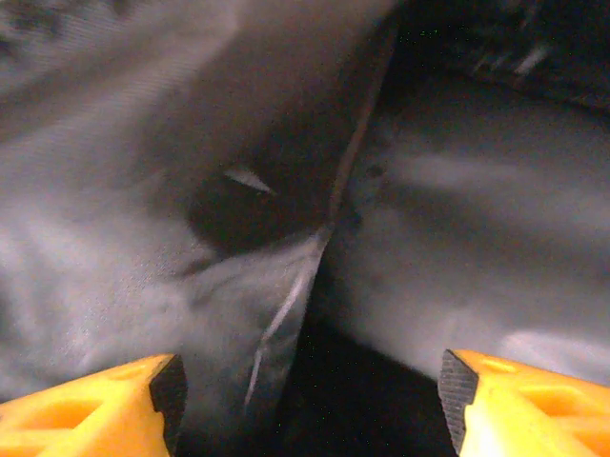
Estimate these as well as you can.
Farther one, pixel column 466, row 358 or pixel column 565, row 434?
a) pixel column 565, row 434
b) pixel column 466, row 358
b)
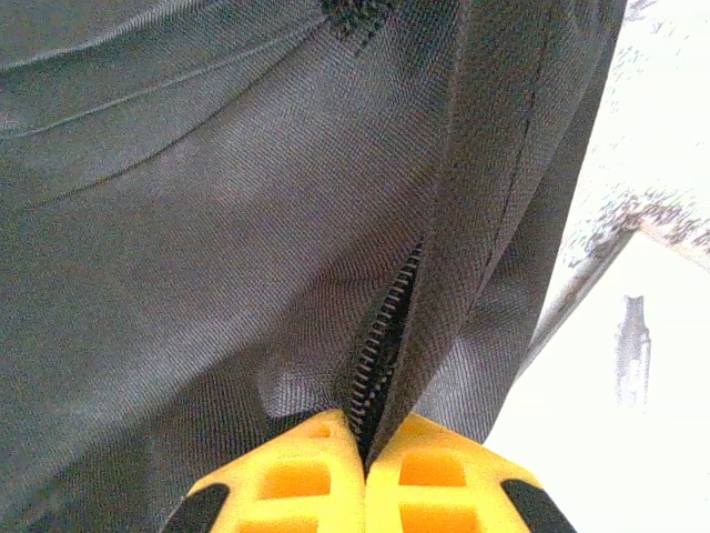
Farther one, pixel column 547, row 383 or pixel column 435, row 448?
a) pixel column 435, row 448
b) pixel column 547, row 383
b)
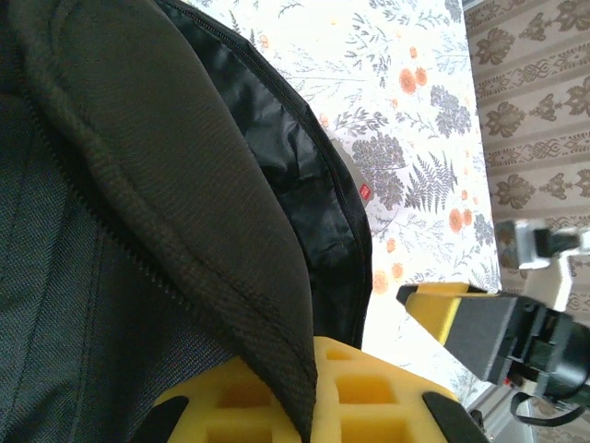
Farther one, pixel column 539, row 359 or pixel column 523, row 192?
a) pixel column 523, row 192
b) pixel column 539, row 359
a)
